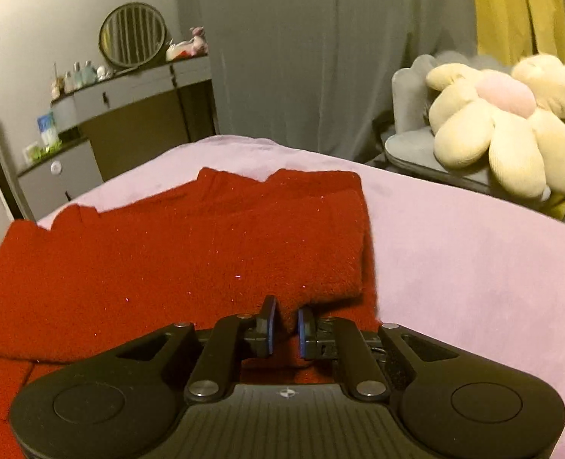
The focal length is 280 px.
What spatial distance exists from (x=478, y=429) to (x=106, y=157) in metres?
1.794

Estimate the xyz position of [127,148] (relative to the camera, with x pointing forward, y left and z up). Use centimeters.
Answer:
(149.4, 93.9, 49.8)

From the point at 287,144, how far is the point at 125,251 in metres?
1.151

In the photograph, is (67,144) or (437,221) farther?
(67,144)

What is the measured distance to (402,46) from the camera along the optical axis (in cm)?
72.6

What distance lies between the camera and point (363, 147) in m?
1.017

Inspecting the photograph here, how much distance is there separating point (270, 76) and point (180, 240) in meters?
1.169

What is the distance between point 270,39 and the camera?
1032 millimetres

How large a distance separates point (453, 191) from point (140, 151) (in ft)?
5.694

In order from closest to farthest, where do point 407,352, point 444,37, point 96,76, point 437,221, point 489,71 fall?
point 407,352, point 437,221, point 489,71, point 444,37, point 96,76

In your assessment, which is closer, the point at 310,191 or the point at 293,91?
the point at 310,191

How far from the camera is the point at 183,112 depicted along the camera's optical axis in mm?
1707

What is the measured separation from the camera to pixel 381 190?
320 mm

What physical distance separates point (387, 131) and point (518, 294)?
908 mm

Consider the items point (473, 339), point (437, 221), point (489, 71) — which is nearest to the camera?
point (473, 339)

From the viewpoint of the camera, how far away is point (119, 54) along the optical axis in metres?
1.214

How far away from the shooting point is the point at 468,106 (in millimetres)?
496

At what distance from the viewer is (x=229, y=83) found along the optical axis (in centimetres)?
133.5

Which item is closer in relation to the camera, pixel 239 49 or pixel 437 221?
pixel 437 221

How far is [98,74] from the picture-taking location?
3.711ft

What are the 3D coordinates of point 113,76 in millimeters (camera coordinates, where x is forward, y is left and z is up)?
(1021, 798, 731)

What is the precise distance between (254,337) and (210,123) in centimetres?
178.5

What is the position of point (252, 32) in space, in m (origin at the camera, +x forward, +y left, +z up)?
(1.067, 0.141, 0.901)
